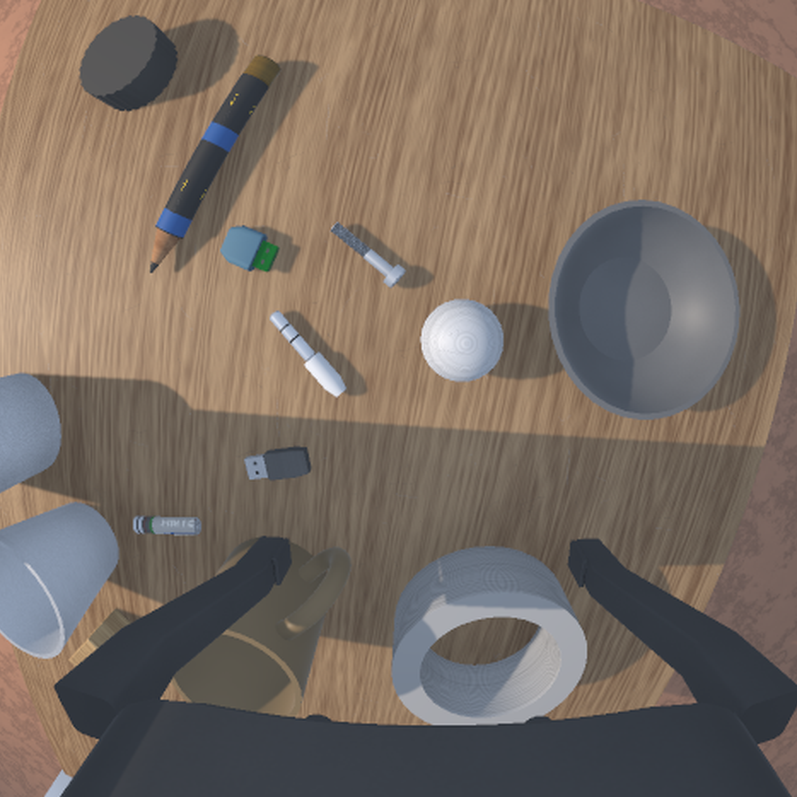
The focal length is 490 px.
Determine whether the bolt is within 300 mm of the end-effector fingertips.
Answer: Yep
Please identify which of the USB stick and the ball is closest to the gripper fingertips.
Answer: The ball
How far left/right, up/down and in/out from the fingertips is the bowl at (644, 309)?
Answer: 113 mm to the right, 85 mm up, 96 mm forward
